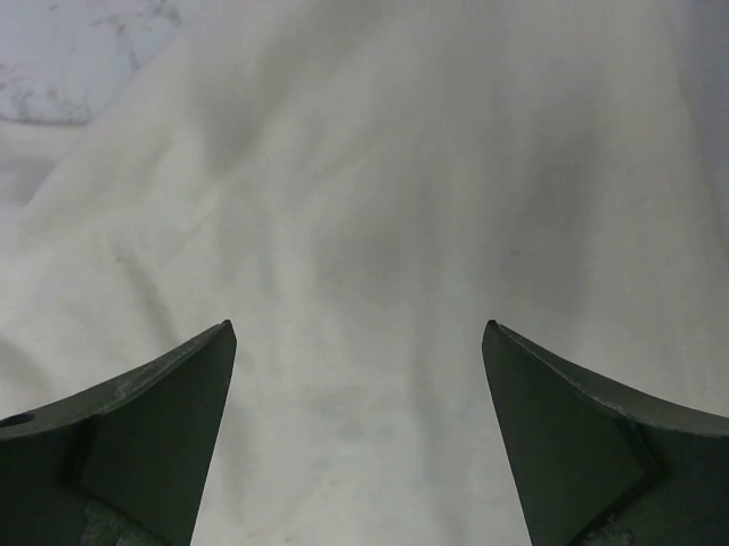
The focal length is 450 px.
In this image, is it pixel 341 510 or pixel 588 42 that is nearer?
pixel 588 42

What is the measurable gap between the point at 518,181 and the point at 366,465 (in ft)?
0.45

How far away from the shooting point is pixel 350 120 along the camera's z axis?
174mm

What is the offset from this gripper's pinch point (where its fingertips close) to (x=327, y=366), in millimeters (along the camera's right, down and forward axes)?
(-14, 20, 48)

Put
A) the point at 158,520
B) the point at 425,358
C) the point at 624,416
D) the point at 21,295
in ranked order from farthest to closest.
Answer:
the point at 21,295 → the point at 425,358 → the point at 158,520 → the point at 624,416

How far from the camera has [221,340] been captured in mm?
138

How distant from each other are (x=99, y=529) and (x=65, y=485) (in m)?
0.01

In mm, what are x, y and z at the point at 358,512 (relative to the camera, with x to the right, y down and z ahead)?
(-2, 111, 207)

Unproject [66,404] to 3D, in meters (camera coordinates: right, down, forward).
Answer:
(-0.057, 0.025, 0.085)

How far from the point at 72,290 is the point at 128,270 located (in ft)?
0.13

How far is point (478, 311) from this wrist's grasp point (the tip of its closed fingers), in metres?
0.05

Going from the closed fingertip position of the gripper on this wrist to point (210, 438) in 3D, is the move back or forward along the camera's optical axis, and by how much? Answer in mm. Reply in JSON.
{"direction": "back", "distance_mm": 22}

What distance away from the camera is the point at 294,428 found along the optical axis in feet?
0.68

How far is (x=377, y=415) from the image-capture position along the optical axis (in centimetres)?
19.5

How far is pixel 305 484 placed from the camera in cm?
21.1

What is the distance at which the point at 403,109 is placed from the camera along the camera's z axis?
0.17 m

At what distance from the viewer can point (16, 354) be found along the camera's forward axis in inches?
9.69

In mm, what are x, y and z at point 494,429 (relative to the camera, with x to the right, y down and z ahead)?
(54, 64, 182)

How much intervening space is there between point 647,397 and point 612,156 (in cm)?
9.8

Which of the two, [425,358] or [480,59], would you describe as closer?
[480,59]

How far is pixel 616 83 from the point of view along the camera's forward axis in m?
0.15

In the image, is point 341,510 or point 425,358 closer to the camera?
point 425,358

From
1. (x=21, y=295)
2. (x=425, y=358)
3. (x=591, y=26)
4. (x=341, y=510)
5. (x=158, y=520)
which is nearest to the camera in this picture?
(x=158, y=520)

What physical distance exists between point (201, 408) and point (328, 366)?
82mm

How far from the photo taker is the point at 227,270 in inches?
7.91

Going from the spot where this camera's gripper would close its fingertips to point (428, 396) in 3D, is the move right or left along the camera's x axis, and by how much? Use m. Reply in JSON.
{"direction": "right", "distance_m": 0.030}

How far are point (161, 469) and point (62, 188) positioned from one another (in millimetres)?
180
